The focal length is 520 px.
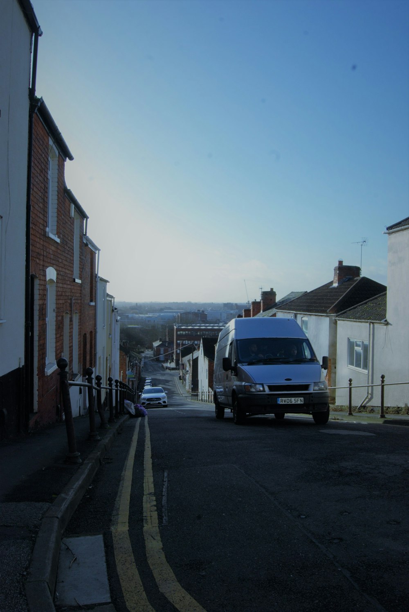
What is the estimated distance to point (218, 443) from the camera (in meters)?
8.64

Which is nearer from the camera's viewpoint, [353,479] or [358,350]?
[353,479]

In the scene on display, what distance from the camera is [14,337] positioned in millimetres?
8602

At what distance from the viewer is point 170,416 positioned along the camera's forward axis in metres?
18.3

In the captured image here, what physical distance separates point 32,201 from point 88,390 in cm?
382

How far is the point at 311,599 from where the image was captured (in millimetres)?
3244

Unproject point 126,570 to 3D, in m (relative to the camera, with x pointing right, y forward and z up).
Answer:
(-0.56, 3.74, -1.89)

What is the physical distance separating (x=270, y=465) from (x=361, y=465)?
3.66ft

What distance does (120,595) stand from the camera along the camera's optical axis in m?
3.40

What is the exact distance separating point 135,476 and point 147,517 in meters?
1.61

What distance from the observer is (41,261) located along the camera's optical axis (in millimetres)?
10766

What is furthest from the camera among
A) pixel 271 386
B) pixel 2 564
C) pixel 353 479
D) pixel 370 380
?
pixel 370 380

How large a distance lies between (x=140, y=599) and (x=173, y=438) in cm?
622

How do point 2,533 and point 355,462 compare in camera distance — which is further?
point 355,462

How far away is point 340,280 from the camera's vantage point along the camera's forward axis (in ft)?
105

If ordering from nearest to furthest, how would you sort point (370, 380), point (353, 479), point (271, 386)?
point (353, 479) → point (271, 386) → point (370, 380)

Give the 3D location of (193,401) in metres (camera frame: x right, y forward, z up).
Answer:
(-1.11, 51.31, -9.35)

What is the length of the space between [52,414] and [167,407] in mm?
25073

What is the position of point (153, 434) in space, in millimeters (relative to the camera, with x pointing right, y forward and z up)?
(-1048, 10656, -2609)

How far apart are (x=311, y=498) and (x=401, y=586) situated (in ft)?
6.01

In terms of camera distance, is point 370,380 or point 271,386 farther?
point 370,380

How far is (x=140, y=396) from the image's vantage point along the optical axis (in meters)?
50.6

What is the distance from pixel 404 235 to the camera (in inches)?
719
